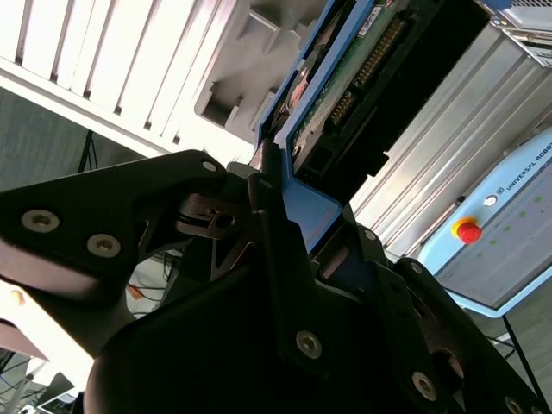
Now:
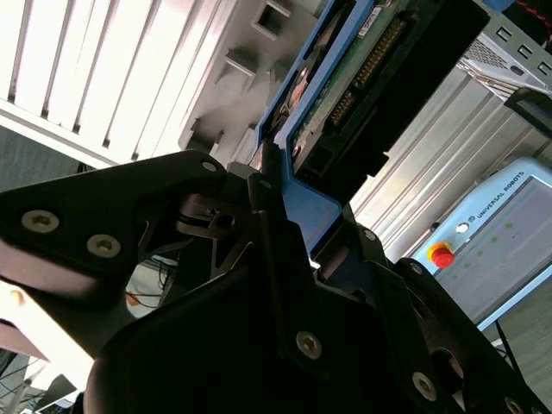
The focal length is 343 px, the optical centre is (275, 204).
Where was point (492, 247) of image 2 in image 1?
[519, 222]
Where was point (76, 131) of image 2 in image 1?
[86, 97]
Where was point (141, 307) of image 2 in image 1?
[144, 300]
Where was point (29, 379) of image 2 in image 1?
[31, 374]
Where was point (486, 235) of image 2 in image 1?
[514, 210]
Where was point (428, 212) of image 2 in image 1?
[452, 186]
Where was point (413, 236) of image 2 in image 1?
[436, 212]
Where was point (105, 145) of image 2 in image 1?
[117, 112]
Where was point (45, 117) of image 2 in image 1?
[54, 81]
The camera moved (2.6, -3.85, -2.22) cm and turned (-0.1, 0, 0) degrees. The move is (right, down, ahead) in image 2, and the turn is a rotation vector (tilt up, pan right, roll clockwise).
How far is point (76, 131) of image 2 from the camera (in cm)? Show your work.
In image 1: (86, 97)
Lens distortion: small
Without the rotation = (86, 97) rotated by (0.1, 0, 0) degrees = (86, 96)
Parallax in y = 96 - 131 = -35 px
Pixels from centre = 96 - 204 = -108 px
Depth = (focal length * move down - pixels from centre * move ahead) / parallax = (343 * (-3.85) - (-108) * (-2.22)) / (-35) = (-1320.55 - 239.76) / (-35) = -1560.31 / (-35) = 44.6 cm
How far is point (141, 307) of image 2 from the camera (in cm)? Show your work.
In image 1: (144, 300)
Lens distortion: small
Without the rotation = (144, 300) rotated by (0.1, 0, 0) degrees = (144, 299)
Parallax in y = 299 - 307 = -8 px, too small to triangulate
Depth by eye ~ 153.7 cm
